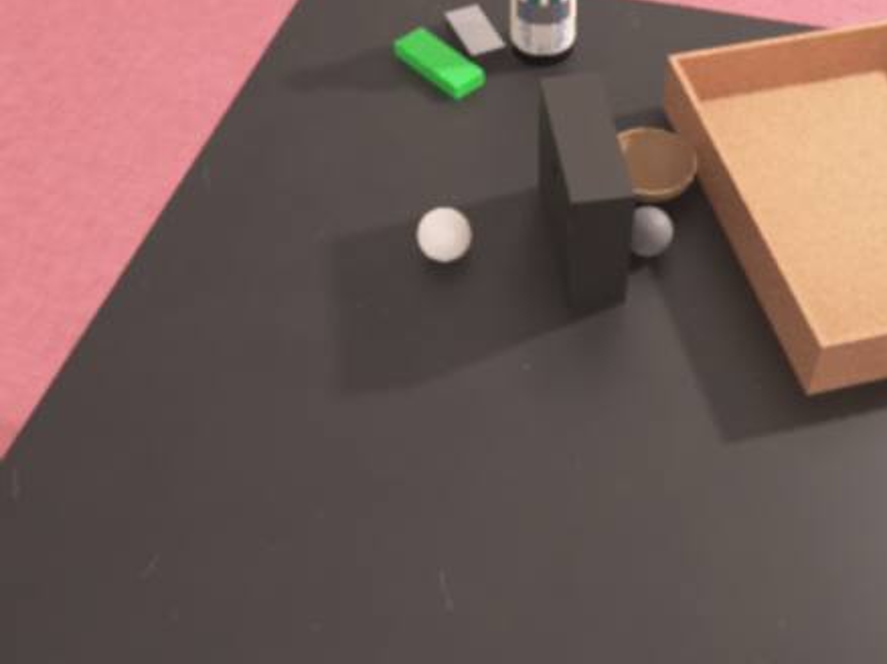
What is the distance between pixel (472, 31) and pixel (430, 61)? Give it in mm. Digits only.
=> 59
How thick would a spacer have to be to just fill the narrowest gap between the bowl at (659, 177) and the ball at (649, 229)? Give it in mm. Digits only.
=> 16
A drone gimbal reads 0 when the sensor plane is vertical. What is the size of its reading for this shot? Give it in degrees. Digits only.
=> 52
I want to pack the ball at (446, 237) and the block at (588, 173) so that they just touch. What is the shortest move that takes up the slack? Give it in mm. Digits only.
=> 67
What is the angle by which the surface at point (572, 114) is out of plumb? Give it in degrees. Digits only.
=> 90
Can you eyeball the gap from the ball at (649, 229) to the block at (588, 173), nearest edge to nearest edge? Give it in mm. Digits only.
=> 9
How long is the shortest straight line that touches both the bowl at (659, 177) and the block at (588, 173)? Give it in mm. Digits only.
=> 6
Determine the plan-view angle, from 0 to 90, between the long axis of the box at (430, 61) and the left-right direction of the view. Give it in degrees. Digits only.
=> 50
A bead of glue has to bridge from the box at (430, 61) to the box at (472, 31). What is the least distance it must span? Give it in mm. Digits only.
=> 7
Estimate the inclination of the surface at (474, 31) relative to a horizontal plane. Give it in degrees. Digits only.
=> 0
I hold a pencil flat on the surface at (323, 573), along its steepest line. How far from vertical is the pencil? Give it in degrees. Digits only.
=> 90
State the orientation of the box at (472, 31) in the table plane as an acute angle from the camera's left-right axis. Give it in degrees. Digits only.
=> 68
